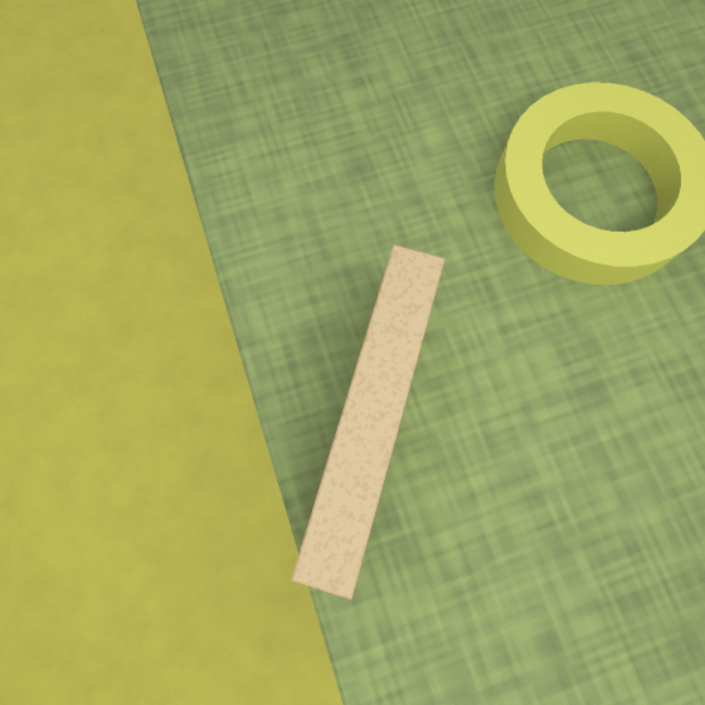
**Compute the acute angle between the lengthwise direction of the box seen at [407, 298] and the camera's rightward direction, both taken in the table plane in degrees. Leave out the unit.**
73

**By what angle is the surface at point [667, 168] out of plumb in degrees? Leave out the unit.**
0

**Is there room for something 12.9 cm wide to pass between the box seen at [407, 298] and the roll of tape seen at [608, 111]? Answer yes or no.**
No

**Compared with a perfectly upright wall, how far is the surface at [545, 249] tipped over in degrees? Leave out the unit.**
0

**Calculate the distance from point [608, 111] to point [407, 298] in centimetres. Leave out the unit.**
18.3

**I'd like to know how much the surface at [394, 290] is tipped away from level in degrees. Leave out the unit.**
0

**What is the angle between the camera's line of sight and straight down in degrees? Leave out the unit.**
16

